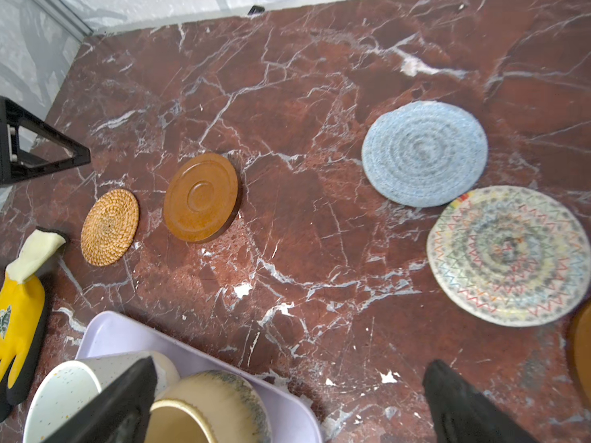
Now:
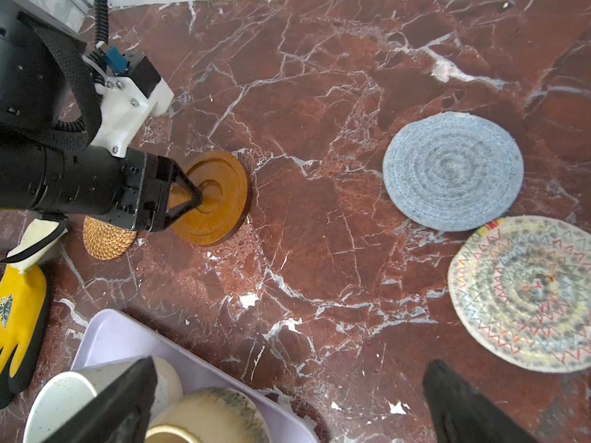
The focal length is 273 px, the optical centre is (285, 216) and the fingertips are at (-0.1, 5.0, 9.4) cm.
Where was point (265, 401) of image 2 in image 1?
[262, 383]
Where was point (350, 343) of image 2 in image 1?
[340, 320]
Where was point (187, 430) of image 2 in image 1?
[185, 402]
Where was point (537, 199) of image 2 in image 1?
[502, 171]
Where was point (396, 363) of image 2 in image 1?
[385, 334]
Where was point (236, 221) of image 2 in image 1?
[228, 217]
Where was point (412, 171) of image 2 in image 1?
[388, 155]
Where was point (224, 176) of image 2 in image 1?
[215, 176]
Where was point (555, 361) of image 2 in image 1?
[529, 315]
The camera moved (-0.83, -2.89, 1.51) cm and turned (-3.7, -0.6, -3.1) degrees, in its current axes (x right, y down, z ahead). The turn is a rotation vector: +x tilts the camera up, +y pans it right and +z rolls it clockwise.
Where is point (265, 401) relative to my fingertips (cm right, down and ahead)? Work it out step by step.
In image 1: (262, 383)
Lens distortion: small
Corrected for the turn = (262, 383) rotated by (3.7, 0.6, 3.1) degrees = (257, 358)
Shift in y = 358 - 401 = -43 px
Pixels from centre = 358 - 216 = 142 px
Depth = (focal length × move down - pixels from centre × move ahead) / shift = (273 × (-2.89) - 142 × 1.51) / (-43) = (-788.97 - 214.42) / (-43) = -1003.39 / (-43) = 23.3 cm
Right of the camera ≈ -1.7 cm
Down from the camera ≈ 14.9 cm
From the fingertips = (right, down, depth) - fingertips = (-1.7, 14.9, 23.3) - (-0.1, 5.0, 9.4) = (-1.6, 9.9, 13.9) cm
Between the fingers? no
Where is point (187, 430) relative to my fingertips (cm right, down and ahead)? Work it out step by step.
In image 1: (185, 402)
Lens distortion: small
Corrected for the turn = (185, 402) rotated by (3.7, 0.6, 3.1) degrees = (183, 371)
Shift in y = 371 - 430 = -59 px
Pixels from centre = 371 - 216 = 155 px
Depth = (focal length × move down - pixels from centre × move ahead) / shift = (273 × (-2.89) - 155 × 1.51) / (-59) = (-788.97 - 234.05) / (-59) = -1023.02 / (-59) = 17.3 cm
Right of the camera ≈ -6.2 cm
Down from the camera ≈ 12.8 cm
From the fingertips = (right, down, depth) - fingertips = (-6.2, 12.8, 17.3) - (-0.1, 5.0, 9.4) = (-6.1, 7.8, 7.9) cm
Between the fingers? no
